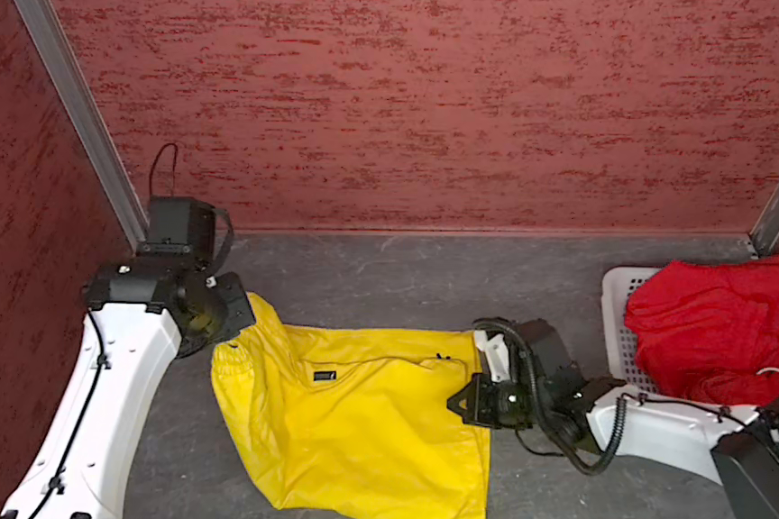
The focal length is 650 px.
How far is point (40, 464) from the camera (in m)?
0.45
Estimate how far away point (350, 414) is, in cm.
98.2
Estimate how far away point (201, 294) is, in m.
0.60
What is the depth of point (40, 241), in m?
0.96
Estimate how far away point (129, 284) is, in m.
0.54
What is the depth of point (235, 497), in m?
0.91
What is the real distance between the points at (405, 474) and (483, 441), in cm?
12.7
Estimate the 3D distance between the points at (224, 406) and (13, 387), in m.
0.35
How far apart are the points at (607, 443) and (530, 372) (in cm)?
11.7
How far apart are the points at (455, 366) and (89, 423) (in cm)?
62.9
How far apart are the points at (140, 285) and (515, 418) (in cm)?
47.4
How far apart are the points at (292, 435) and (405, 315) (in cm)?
28.7
